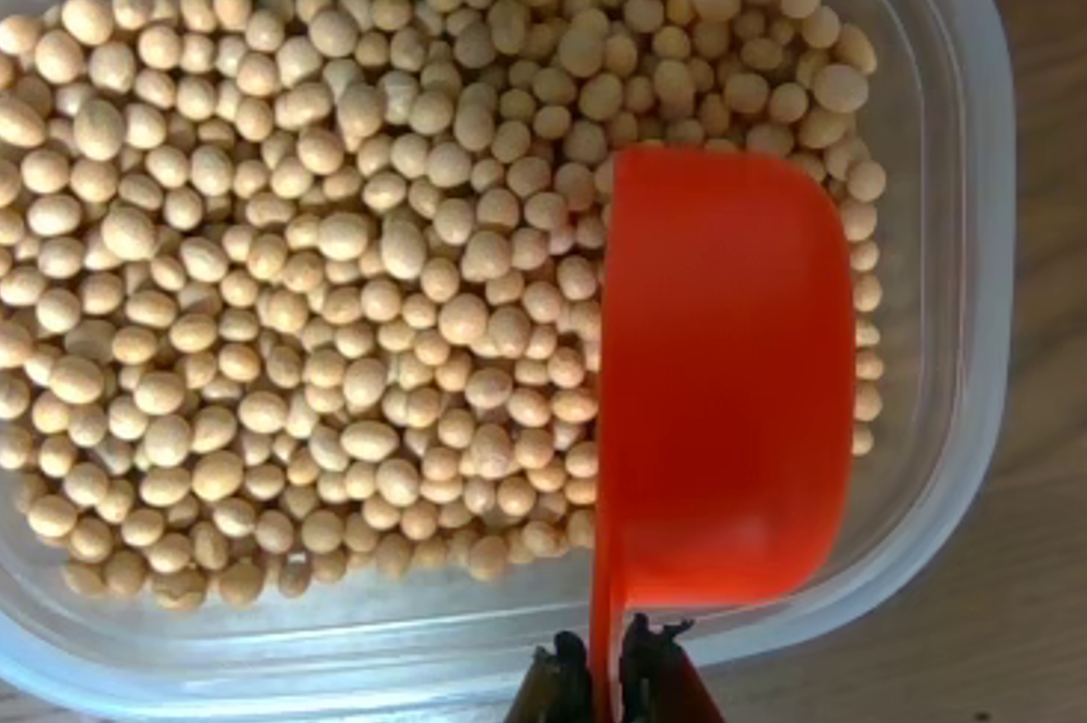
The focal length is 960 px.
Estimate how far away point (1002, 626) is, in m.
0.24
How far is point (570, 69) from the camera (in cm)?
14.8
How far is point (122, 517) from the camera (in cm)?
14.6
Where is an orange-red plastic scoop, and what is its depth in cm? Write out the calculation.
Pixel: (724, 440)
Edge pixels: (600, 438), (849, 447)
Apparent span = √((849 − 600)² + (447 − 438)²) = 249 px
True span ≈ 2.7 cm
Depth = focal length × true span ÷ apparent span = 960 × 2.7 ÷ 249 = 10.4 cm
